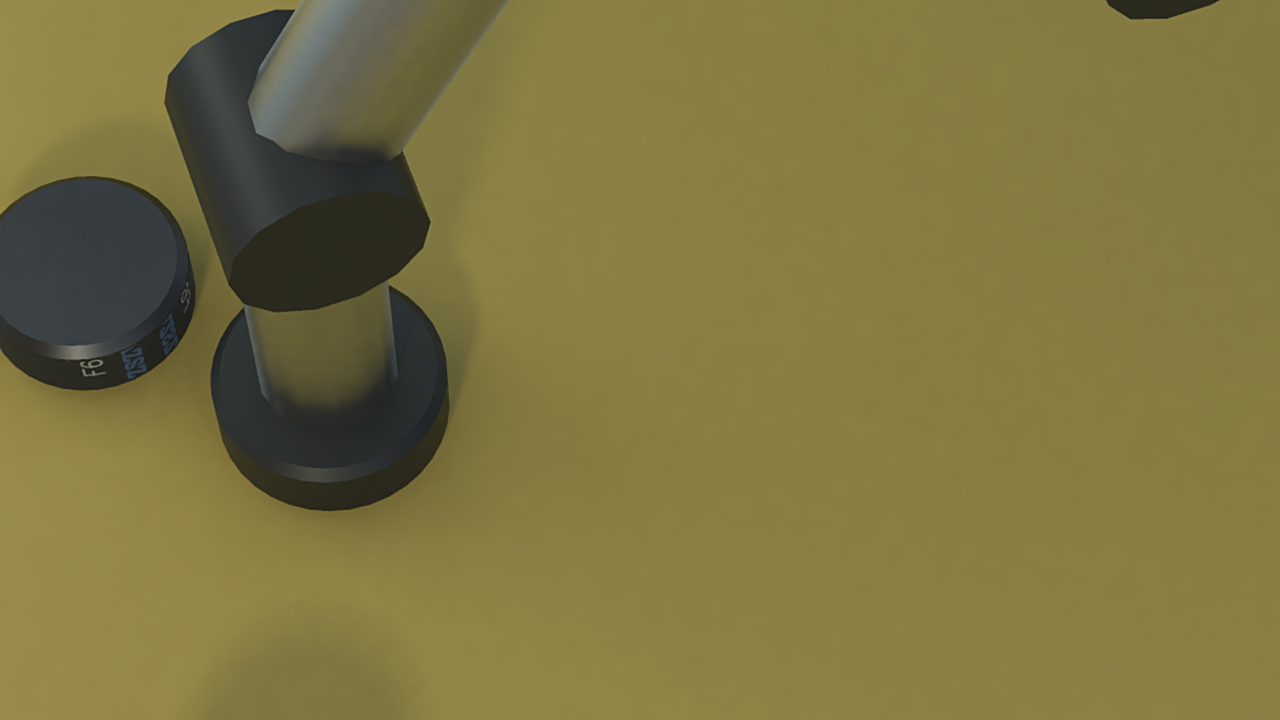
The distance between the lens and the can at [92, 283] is 1.092 meters.
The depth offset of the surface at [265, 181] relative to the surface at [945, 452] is -0.209 meters.
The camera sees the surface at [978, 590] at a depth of 1.080 meters.
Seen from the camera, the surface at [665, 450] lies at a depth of 1.105 meters.
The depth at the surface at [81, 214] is 1.107 meters.
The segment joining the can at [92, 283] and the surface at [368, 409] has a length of 0.128 meters.
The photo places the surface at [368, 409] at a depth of 1.061 meters.
